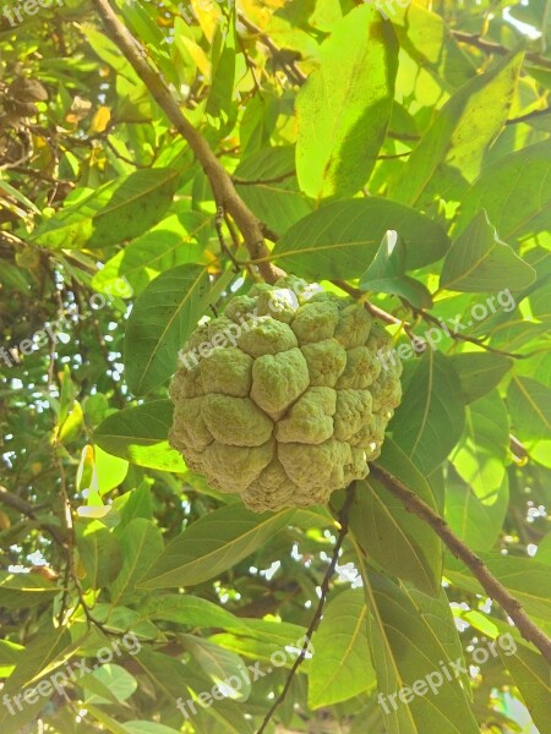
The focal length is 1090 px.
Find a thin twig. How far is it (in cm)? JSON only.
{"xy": [320, 604], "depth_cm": 47.5}
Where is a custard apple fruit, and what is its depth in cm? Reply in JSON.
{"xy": [284, 394], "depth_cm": 38.0}
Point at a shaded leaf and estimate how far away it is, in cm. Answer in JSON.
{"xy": [461, 135], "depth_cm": 45.5}
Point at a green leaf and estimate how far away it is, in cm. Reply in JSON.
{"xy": [356, 239], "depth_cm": 44.5}
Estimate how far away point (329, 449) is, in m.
0.388
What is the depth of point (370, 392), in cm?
40.8
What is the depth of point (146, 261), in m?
0.524
